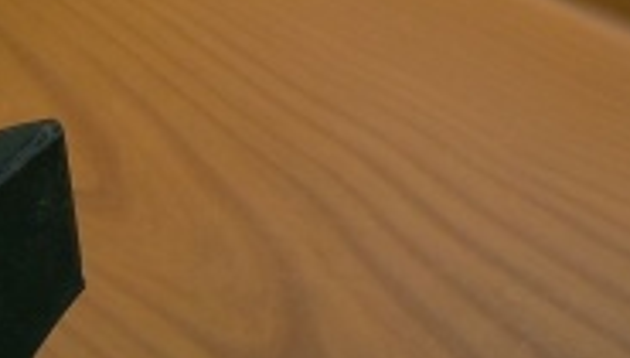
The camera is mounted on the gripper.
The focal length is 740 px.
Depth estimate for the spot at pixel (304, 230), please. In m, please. Roughly 0.192 m
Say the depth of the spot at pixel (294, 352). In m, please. Roughly 0.173 m
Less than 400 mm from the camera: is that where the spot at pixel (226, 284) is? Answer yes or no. Yes
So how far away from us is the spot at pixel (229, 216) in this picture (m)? Roughly 0.196 m
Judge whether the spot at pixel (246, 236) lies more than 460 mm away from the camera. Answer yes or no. No
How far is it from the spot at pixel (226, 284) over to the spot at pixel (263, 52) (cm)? Roughly 7.9 cm
